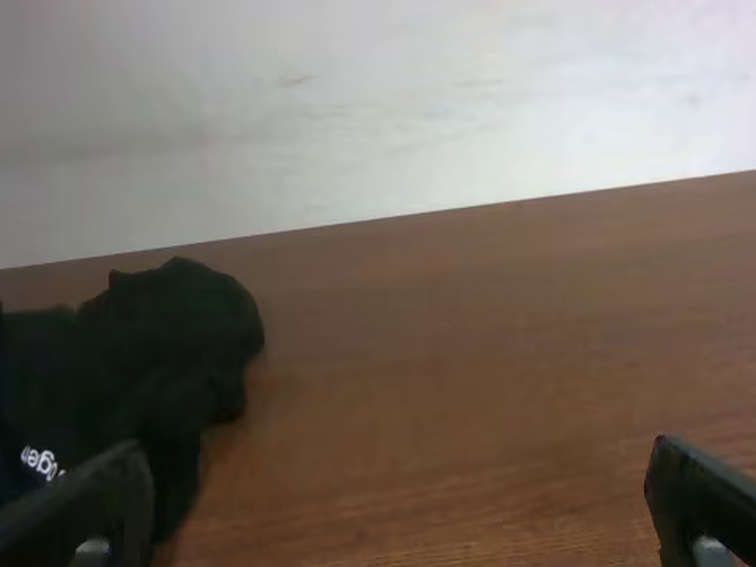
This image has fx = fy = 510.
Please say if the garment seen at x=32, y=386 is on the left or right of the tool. The garment seen at x=32, y=386? left.
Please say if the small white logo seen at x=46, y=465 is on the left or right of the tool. The small white logo seen at x=46, y=465? left.
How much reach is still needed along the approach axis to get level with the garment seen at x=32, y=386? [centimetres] That'd be 15.9 cm.
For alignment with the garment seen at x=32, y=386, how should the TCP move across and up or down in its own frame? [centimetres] Move 20.8 cm to the left and 10.5 cm down.
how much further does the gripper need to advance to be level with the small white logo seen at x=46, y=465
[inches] 4.9 in from the fingertips.
